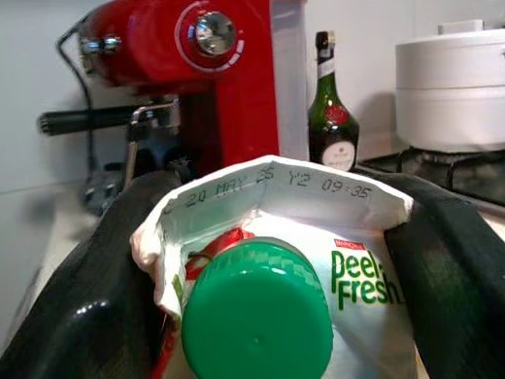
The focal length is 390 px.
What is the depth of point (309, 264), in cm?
7.4
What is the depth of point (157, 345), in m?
0.068
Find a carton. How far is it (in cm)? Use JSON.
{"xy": [319, 253], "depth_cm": 8.0}
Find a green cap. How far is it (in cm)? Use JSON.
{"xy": [258, 320], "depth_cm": 6.4}
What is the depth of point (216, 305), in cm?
6.4
